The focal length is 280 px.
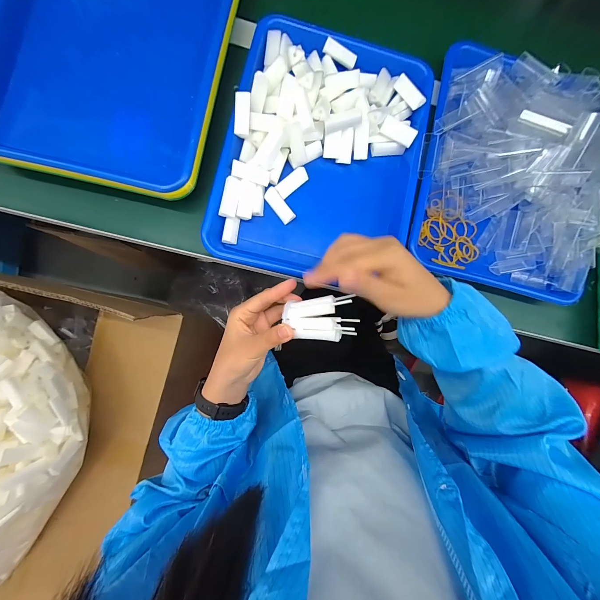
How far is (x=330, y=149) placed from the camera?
36.1cm

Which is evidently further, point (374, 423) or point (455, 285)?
point (374, 423)

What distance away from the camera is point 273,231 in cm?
36.3

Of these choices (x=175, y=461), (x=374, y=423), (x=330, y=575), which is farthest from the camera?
(x=374, y=423)

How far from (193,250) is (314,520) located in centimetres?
31.2

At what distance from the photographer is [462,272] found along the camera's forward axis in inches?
14.24

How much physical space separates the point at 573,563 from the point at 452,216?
1.169 feet

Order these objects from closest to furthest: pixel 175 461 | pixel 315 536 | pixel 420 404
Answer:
pixel 315 536 < pixel 175 461 < pixel 420 404

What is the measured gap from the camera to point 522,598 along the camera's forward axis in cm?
18.9

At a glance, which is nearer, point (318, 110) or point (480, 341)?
point (480, 341)

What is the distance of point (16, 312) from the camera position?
43.0cm

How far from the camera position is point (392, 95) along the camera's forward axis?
1.246ft

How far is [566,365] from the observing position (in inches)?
31.29

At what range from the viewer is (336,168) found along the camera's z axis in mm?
376

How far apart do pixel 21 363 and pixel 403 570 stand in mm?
553

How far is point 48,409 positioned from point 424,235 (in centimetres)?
59.6

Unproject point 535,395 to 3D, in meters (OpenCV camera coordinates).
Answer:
(0.248, 0.100, 0.289)

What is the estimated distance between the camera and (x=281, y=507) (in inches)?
9.17

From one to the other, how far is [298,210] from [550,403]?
0.36 m

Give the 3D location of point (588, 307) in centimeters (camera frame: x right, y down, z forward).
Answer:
(42.2, 1.0, 40.1)

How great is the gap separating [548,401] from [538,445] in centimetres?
6.0

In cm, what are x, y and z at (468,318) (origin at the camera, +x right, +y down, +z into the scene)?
(16.2, 1.8, 26.4)

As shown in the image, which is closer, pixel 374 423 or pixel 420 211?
pixel 420 211
